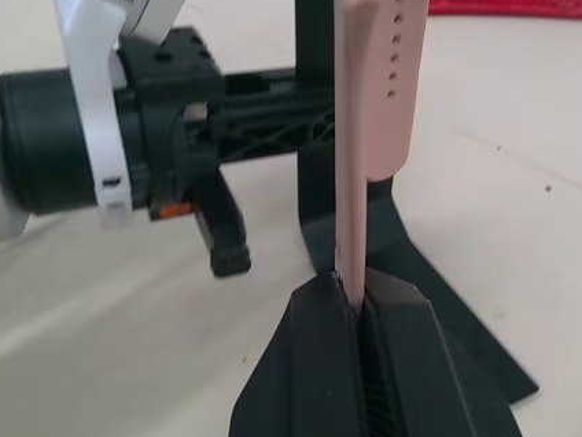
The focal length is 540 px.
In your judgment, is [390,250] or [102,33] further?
[390,250]

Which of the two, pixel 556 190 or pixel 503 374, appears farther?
pixel 556 190

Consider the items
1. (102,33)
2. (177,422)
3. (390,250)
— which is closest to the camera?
(102,33)

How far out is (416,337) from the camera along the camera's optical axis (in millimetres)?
70

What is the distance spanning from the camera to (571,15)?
0.451 metres

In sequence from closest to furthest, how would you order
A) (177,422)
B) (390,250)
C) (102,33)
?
(102,33)
(177,422)
(390,250)

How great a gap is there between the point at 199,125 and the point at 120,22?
1.55 inches

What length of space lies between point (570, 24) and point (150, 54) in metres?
0.406

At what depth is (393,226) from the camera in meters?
0.266

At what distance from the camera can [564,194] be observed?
295mm

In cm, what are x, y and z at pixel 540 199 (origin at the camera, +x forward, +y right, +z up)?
(29.2, 13.4, 1.0)

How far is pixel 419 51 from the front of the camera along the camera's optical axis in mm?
159

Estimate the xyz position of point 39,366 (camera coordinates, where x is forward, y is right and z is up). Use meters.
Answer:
(0.230, -0.108, -0.063)

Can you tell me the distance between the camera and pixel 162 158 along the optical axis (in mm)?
174

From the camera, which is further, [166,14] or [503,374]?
[503,374]

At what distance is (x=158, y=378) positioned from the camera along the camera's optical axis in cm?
22.3

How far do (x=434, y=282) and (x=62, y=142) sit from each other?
0.556ft

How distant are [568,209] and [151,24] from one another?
9.10 inches

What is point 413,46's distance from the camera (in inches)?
6.18

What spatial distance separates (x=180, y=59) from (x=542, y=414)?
0.609ft

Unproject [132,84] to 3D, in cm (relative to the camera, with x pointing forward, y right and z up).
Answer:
(16.7, -4.9, 4.1)

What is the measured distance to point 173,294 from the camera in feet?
0.836

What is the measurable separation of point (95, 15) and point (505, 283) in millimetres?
204
